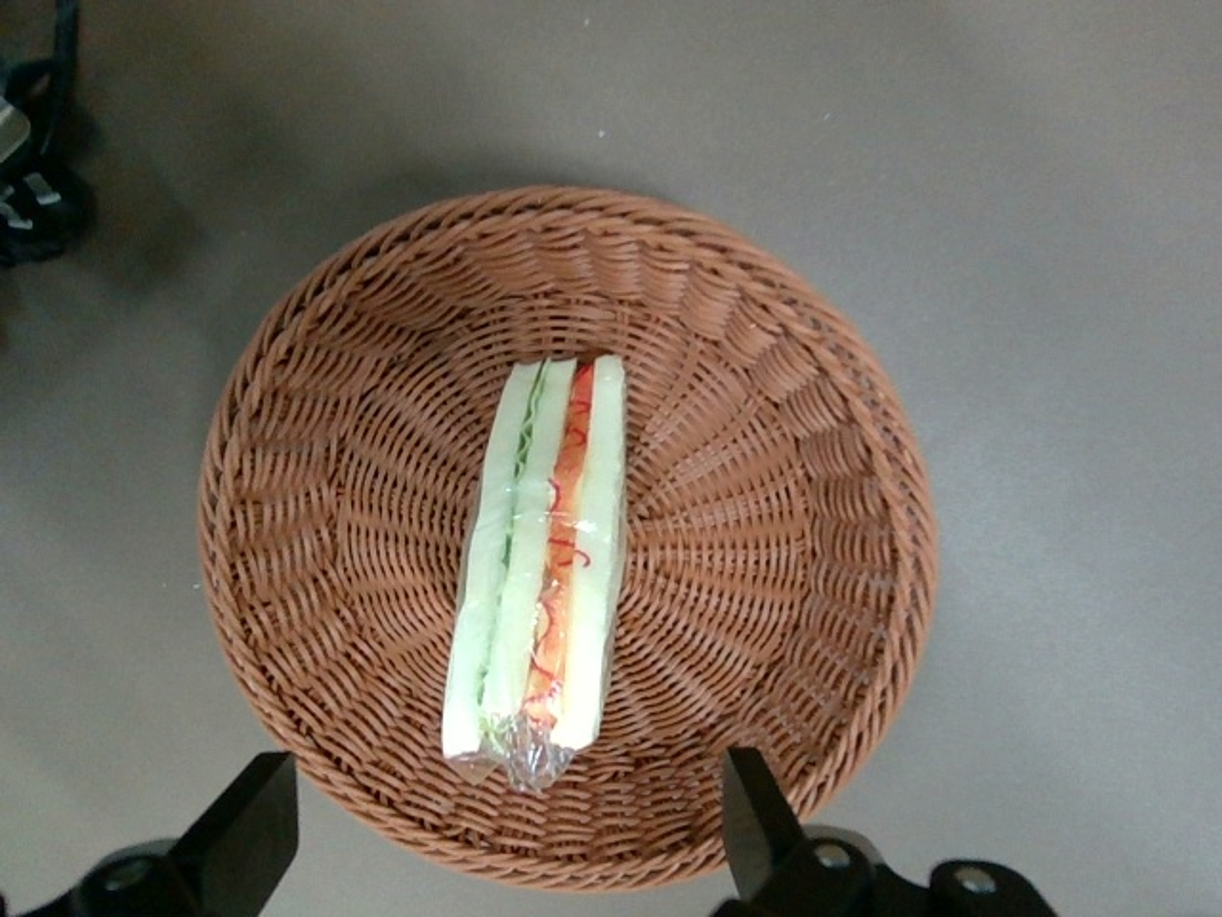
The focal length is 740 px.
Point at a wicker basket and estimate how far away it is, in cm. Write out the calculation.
Location: (802, 383)
Endpoints: (254, 709), (877, 366)
Apparent span = sqrt((877 - 254)**2 + (709 - 366)**2) = 711 px
Actual span ~ 29.1 cm
Distance = focal length * actual span / apparent span = 740 * 29.1 / 711 = 30.3 cm
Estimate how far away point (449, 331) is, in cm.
31.5
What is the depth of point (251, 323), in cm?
33.5
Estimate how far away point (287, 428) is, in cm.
30.5
